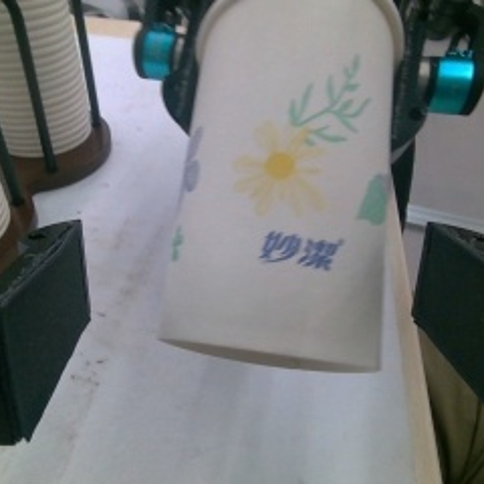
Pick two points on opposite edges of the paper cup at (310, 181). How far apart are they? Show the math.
Real size ≈ 4.7 cm
Edges: (186, 170), (389, 188)
Apparent size = √((389 - 186)² + (188 - 170)²) = 204 px
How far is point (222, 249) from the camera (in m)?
0.093
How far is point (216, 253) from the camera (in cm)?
9.4
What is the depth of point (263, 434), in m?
0.187
